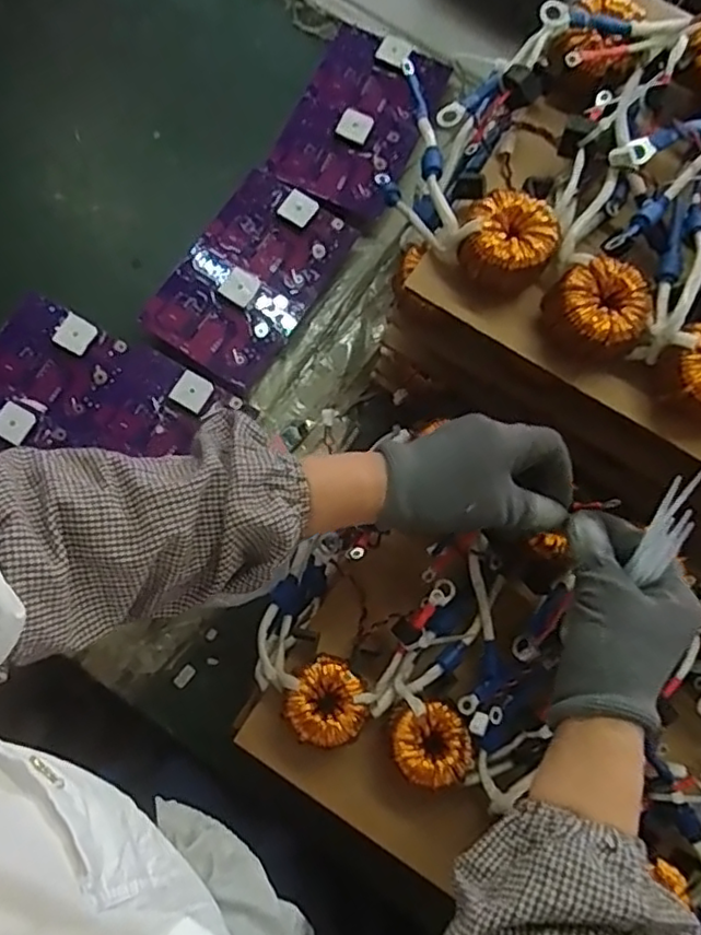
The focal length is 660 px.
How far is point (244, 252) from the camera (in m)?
0.631
